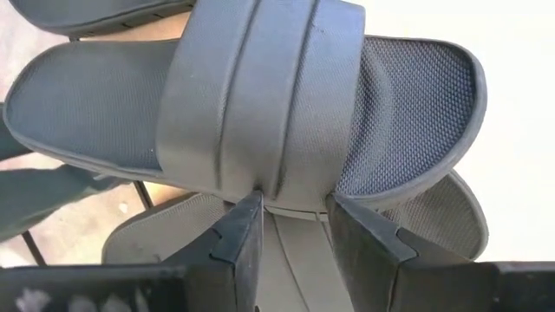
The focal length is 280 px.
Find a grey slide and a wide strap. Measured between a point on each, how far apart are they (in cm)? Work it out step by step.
Grey slide: pixel (290, 107), depth ≈ 11.7 cm
Wide strap: pixel (257, 105), depth ≈ 11.8 cm
Offset across the image ≈ 1.4 cm
Depth offset = 11.8 - 11.7 = 0.1 cm
Total distance = sqrt(offset across the image^2 + depth offset^2) = sqrt(1.4^2 + 0.1^2) = 1.4 cm
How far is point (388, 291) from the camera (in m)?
0.066
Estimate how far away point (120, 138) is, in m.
0.151
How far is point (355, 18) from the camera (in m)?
0.126
